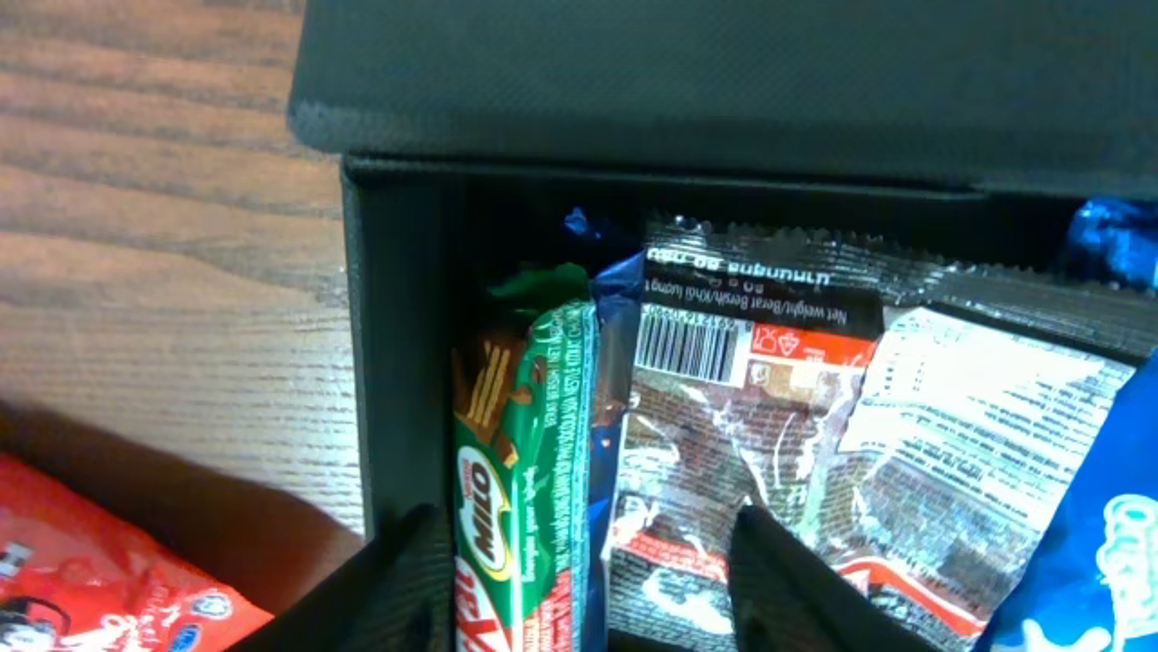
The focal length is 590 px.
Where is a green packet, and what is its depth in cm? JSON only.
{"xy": [525, 364], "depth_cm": 10.9}
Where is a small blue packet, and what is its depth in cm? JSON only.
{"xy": [1079, 605], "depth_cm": 13.3}
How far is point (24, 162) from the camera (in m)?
0.145
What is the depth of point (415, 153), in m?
0.068
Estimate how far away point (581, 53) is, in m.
0.066
